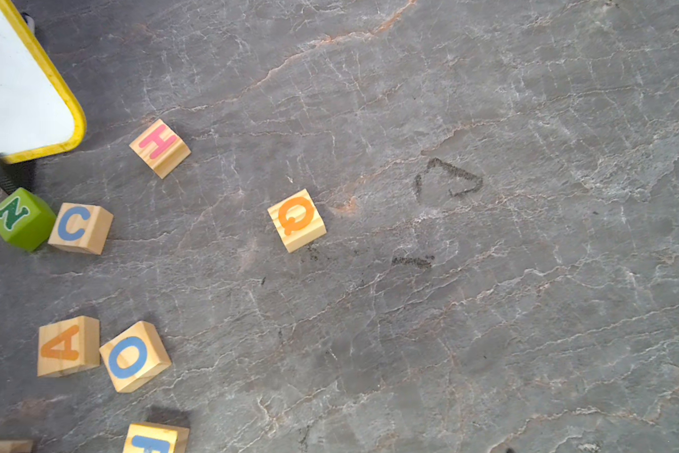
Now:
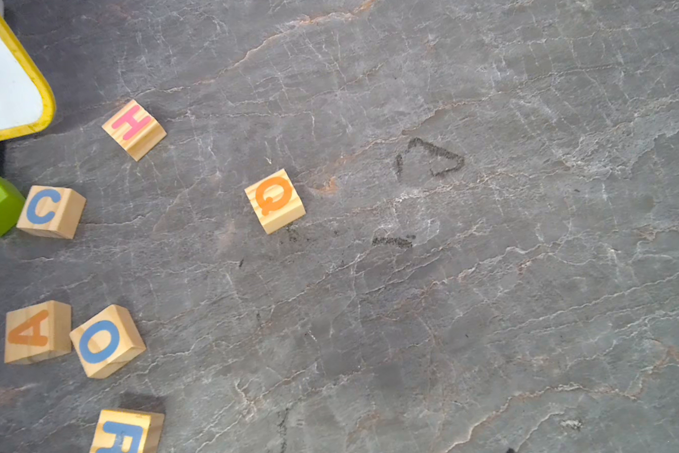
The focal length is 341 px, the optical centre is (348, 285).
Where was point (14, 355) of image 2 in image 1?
[46, 369]
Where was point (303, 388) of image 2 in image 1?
[324, 406]
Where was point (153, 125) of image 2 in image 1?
[178, 144]
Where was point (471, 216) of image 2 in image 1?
[489, 238]
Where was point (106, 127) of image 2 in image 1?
[133, 145]
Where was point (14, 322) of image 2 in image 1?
[47, 336]
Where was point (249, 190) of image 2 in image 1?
[271, 210]
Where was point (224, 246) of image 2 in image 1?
[247, 263]
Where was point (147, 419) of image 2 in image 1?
[174, 434]
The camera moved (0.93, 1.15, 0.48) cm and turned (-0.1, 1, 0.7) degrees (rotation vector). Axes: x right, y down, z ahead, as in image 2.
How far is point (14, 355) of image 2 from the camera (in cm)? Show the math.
Match in image 1: (46, 369)
Lens distortion: small
Corrected for the turn = (46, 369) rotated by (0.1, -1, -0.7) degrees = (36, 373)
Disparity in x = 36 − 14 = 22 px
Pixels from centre = 36 − 348 = -312 px
Depth = (focal length × move right − pixels from centre × move ahead) / disparity = (341 × 0.93 − (-312) × 0.48) / 22 = (317.13 − (-149.76)) / 22 = 466.89 / 22 = 21.2 cm
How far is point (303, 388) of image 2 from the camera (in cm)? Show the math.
Match in image 1: (324, 406)
Lens distortion: small, but non-square pixels can throw off triangulation
Estimated depth ≈ 20.6 cm
